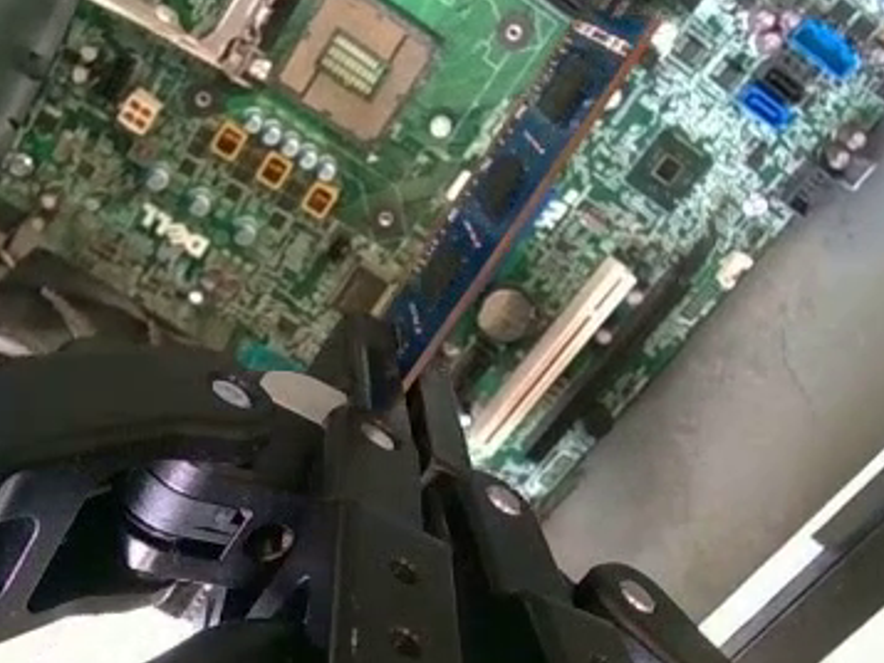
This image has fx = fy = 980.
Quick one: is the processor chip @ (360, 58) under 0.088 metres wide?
Yes.

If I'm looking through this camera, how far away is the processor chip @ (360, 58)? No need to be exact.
0.33 metres.

